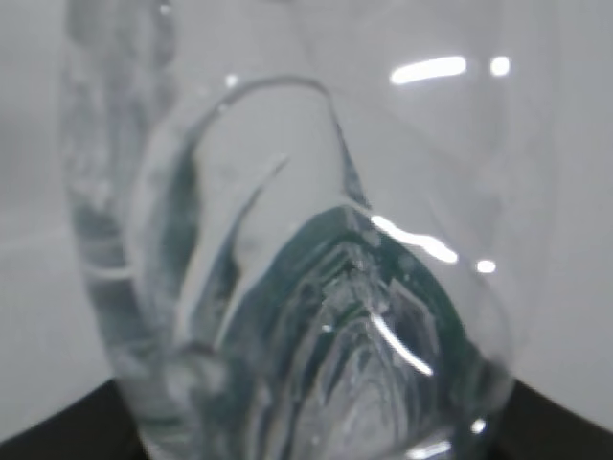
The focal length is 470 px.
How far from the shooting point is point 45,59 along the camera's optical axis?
0.667 ft

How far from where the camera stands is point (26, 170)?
189 millimetres

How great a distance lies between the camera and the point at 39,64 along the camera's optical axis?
0.20 meters

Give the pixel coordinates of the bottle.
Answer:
[306,268]

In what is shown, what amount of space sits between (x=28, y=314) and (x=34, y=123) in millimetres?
77

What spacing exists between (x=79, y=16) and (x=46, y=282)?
0.12 m

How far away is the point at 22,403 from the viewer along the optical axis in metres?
0.18

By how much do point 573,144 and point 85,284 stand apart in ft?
1.05

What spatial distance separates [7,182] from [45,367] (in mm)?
74

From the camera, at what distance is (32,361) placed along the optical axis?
18.3cm

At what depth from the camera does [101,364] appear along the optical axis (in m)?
0.21

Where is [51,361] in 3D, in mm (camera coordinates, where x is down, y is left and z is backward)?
(60, 104, -191)

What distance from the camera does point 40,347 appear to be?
0.19 meters

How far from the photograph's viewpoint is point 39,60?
0.657ft

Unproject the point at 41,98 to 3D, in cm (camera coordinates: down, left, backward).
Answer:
(-4.8, 11.3, -20.0)
